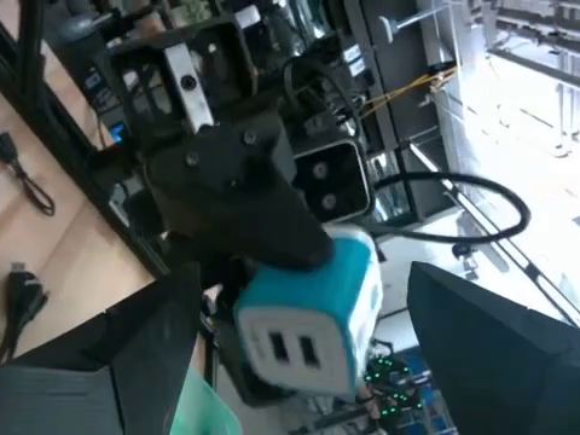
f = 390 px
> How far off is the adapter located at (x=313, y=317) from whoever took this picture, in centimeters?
9.5 centimeters.
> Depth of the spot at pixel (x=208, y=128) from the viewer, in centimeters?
14.9 centimeters.
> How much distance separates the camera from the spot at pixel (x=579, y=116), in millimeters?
3023 millimeters.
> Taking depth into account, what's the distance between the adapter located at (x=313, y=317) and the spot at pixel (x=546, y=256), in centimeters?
388.2 centimeters.
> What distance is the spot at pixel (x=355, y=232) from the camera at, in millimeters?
117 millimeters.
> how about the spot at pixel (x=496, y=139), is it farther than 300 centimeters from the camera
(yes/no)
Yes.
